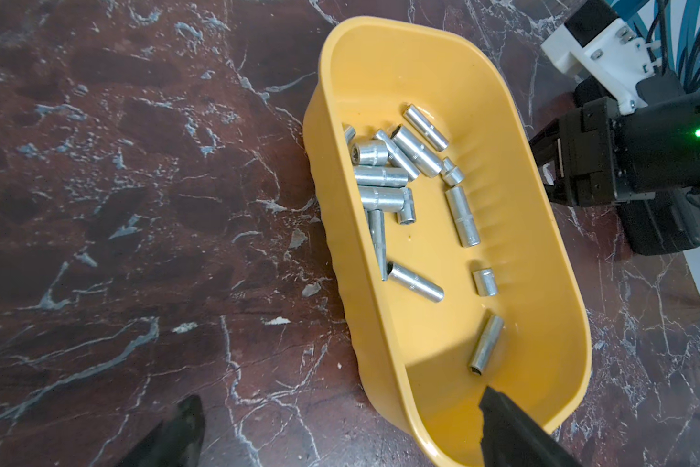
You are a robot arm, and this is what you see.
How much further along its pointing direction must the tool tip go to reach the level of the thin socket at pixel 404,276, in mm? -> 122 millimetres.
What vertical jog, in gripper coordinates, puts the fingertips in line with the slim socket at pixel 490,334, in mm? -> 97 millimetres down.
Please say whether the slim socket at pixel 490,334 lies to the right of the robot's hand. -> Yes.
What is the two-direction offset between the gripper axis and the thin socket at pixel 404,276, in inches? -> 1.6 inches to the right / 1.7 inches down.
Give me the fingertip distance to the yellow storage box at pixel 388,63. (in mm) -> 212 millimetres.
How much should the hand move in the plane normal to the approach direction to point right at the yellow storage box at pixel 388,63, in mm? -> 32 millimetres to the right / 80 millimetres up.
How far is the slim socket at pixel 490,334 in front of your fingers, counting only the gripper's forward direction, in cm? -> 12.5 centimetres.
